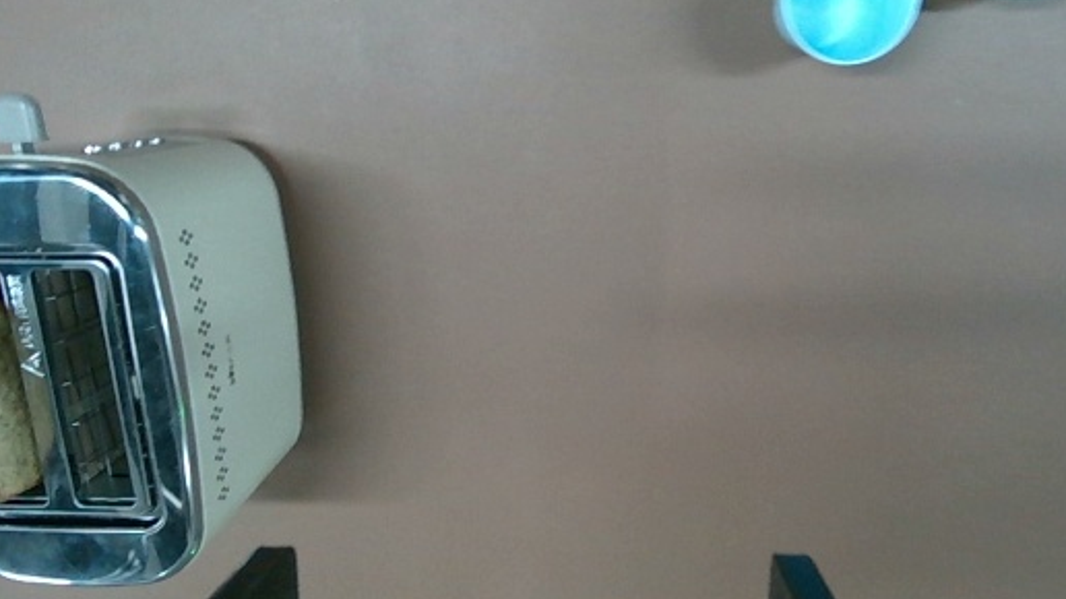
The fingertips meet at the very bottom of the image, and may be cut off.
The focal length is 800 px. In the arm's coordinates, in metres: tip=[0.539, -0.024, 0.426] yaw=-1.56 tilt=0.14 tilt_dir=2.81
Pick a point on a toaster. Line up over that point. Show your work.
Toaster: pixel (135, 255)
Where the gripper would land: (597, 251)
Error right in the picture ≈ -0.240 m
Error up in the picture ≈ 0.030 m
Picture right, in the arm's axes = (cos(yaw), sin(yaw)) = (cos(-1.56), sin(-1.56)) = (0.011, -1.000)
Picture up, in the arm's axes = (-sin(yaw), cos(yaw)) = (1.000, 0.011)
Move = error right * picture right + error up * picture up = -0.240 * (0.011, -1.000) + 0.030 * (1.000, 0.011) = (0.027, 0.240) m
Goal = tip + move = (0.539, -0.024) + (0.027, 0.240) = (0.566, 0.216) m
Distance to move = sqrt(0.027^2 + 0.240^2) = 0.242 m
Lined up before moving (within 0.02 m)? 0.242 >= 0.02, so no
